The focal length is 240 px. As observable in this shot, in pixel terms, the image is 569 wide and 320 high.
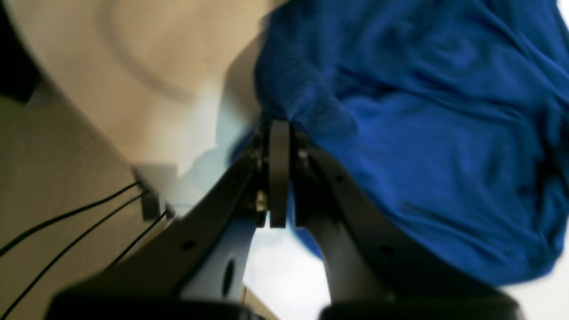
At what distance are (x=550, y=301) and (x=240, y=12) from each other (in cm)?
48.2

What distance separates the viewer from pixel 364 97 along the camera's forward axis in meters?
0.22

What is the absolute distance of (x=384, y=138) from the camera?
0.22 m

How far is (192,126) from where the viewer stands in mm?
220

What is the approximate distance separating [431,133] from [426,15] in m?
0.11

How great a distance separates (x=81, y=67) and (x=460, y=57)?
33.6cm

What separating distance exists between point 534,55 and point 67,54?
1.390 feet

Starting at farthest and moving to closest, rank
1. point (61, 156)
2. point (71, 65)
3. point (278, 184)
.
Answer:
1. point (61, 156)
2. point (71, 65)
3. point (278, 184)

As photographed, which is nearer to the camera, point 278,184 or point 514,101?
point 278,184

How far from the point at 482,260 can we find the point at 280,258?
20.2cm

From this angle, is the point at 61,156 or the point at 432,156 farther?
the point at 61,156

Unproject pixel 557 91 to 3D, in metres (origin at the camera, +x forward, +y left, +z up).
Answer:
(0.230, -0.262, 0.067)

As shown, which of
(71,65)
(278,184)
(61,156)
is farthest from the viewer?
(61,156)

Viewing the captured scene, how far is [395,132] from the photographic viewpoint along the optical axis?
0.22m

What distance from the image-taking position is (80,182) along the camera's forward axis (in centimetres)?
90.5

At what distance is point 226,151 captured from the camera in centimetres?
22.6

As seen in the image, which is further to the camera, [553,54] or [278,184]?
[553,54]

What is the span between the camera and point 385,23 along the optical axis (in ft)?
0.70

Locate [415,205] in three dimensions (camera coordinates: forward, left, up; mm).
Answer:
(232, -124, -43)

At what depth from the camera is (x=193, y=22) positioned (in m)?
0.21

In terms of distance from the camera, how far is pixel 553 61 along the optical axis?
0.763ft

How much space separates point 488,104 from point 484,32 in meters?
0.07

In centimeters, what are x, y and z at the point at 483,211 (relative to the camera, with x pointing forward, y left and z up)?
(23.8, -19.5, -5.1)
